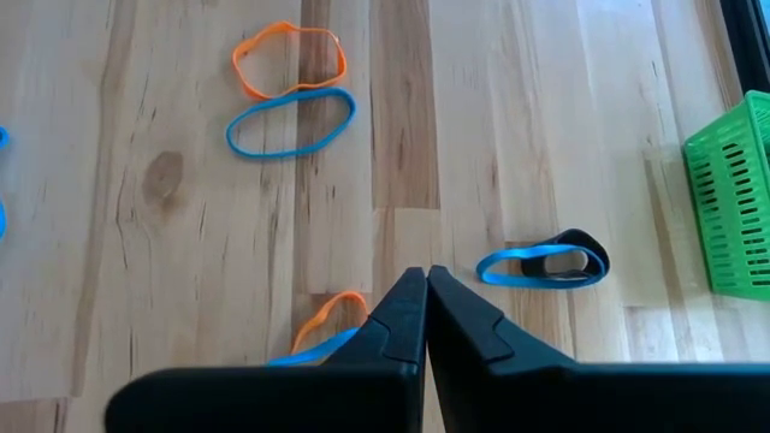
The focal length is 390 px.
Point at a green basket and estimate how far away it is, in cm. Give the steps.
Pixel: (726, 150)
Edge pixels: (726, 113), (726, 294)
Size in the image = 294 - 113 = 181 px
Real size ≈ 13.2 cm
Depth = focal length × real size / size in the image = 390 × 13.2 / 181 = 28.4 cm
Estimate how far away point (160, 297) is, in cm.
18.5
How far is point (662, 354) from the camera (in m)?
0.269
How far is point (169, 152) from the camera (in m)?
0.200
